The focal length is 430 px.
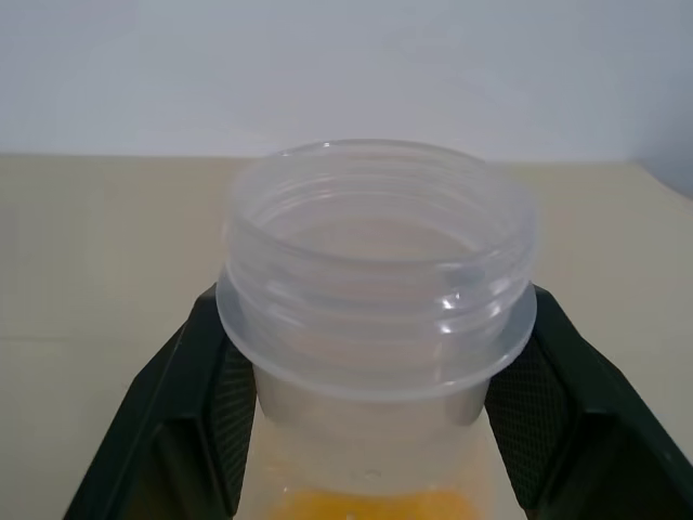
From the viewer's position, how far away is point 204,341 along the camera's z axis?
0.210 ft

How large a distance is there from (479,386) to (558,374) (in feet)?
0.037

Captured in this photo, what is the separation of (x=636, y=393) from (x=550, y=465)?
1.6 cm

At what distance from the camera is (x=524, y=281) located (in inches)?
2.90

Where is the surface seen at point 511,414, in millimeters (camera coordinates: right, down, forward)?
(29, 26, 71)

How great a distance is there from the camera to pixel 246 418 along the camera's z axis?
70 millimetres

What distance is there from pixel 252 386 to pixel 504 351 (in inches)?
1.62

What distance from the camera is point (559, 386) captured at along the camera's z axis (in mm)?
61

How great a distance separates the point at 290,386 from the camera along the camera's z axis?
0.064m

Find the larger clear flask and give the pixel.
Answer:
(377,326)

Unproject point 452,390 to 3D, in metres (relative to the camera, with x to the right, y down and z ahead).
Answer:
(0.016, 0.019, 0.063)

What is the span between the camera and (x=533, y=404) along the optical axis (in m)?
0.066

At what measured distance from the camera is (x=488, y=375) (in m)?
0.065

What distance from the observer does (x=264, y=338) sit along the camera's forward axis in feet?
0.215

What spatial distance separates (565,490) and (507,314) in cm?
2.7
